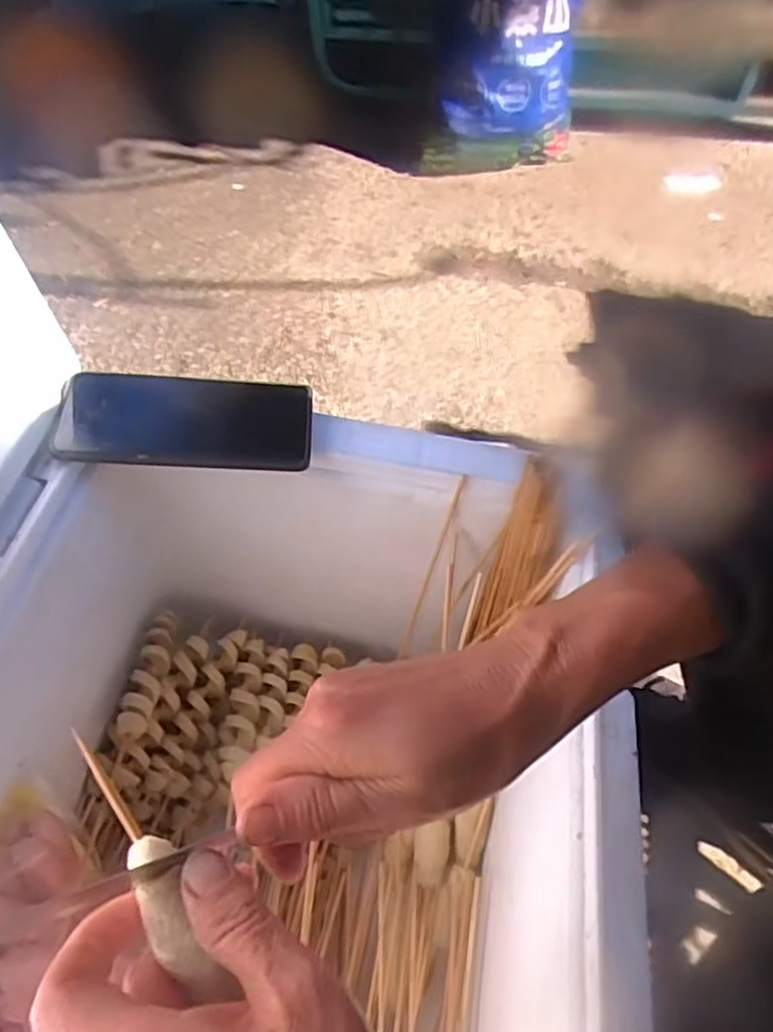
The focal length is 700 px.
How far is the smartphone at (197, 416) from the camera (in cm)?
46.7
